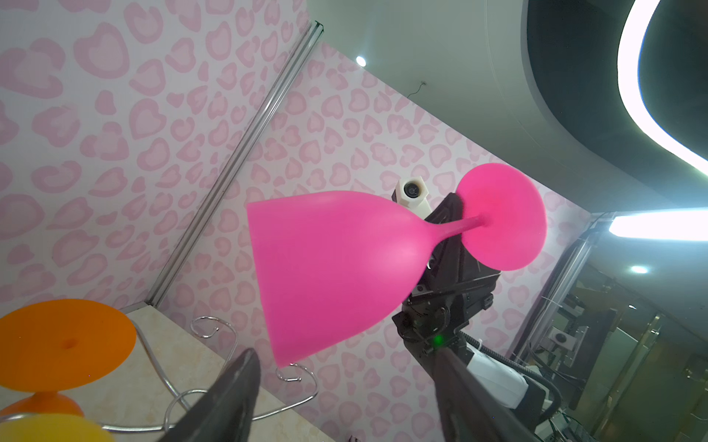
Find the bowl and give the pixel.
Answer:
[333, 268]

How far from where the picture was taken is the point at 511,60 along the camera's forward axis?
1.756 m

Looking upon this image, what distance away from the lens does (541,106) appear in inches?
77.06

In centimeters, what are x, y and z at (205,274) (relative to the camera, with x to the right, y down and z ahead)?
(-44.1, 15.9, 79.0)

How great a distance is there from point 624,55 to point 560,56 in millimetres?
649

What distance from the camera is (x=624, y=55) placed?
4.284 ft

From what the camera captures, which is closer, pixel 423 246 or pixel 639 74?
pixel 423 246

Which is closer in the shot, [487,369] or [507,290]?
[487,369]

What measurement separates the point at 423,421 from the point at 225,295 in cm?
71.4

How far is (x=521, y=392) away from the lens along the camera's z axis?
1.187 feet

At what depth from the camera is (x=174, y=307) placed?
0.788m

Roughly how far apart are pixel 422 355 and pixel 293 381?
591 mm

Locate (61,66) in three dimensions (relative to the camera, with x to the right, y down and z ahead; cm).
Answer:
(-38.0, -19.6, 33.2)

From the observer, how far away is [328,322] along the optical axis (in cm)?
11.7

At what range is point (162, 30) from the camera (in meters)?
0.419

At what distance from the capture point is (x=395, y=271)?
0.434 ft

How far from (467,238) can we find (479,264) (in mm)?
64

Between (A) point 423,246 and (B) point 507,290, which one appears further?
(B) point 507,290
